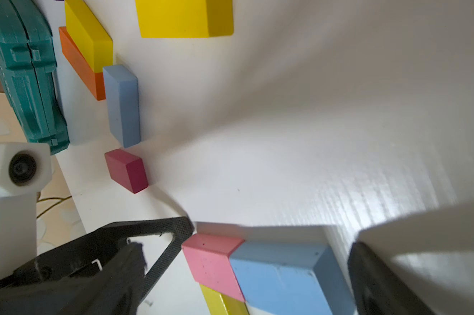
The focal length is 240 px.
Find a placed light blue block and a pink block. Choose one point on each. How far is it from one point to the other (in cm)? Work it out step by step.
Placed light blue block: at (120, 80), depth ≈ 16.9 cm
Pink block: at (209, 250), depth ≈ 14.4 cm
Difference across the image ≈ 11.9 cm
Depth difference = 16.9 − 14.4 = 2.5 cm
Distance = √(difference across the image² + depth difference²) = √(11.9² + 2.5²) = 12.2 cm
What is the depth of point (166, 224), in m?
0.18
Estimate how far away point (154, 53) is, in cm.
14.7
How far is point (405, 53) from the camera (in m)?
0.07
